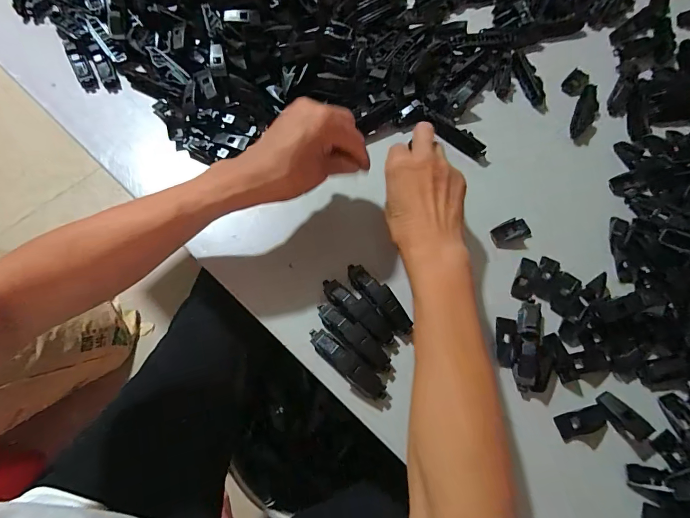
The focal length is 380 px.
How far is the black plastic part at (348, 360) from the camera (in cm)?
33.1
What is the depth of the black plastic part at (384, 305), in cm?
35.0
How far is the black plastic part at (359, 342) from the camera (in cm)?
33.6
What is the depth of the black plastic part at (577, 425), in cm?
32.1
